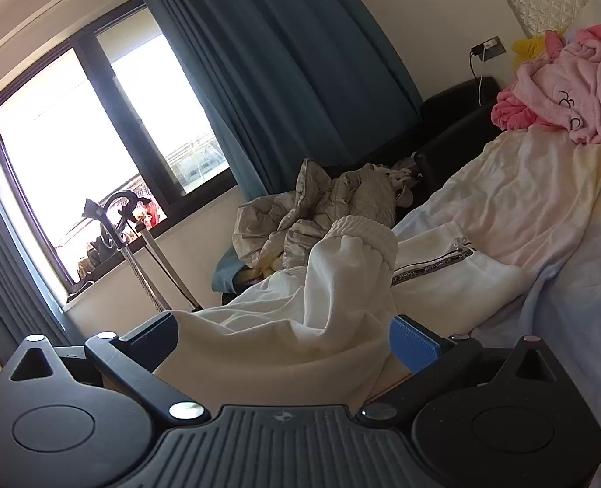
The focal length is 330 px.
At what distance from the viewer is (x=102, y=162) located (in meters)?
1.56

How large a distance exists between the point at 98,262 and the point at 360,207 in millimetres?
1506

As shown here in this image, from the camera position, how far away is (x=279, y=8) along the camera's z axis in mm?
1492

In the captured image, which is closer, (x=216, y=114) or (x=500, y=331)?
(x=500, y=331)

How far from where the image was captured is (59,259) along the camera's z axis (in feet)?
4.99

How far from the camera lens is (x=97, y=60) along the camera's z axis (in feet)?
4.66

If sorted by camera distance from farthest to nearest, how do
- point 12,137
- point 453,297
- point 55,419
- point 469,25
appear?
point 12,137, point 469,25, point 453,297, point 55,419

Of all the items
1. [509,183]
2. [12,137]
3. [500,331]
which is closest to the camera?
[500,331]

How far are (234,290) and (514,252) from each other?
110.9cm

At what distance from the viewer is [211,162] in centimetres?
170.8

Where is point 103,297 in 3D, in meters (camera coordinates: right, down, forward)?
(-1.001, 0.277, 1.446)

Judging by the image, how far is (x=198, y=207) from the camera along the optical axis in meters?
1.62

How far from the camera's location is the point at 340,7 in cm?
159.0

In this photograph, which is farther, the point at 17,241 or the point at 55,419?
the point at 17,241

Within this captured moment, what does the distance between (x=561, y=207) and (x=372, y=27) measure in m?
1.81

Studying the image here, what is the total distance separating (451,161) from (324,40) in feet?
3.51

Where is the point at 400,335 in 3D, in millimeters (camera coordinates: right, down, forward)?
(40, 36, 123)

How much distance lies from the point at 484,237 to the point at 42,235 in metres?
2.02

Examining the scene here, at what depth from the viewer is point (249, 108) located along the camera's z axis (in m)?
1.51

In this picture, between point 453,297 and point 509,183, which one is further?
point 509,183

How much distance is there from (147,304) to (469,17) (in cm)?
211.5

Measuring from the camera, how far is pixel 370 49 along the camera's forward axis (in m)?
1.68

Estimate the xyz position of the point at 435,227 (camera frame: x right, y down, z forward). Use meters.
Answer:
(0.226, -0.027, 0.520)
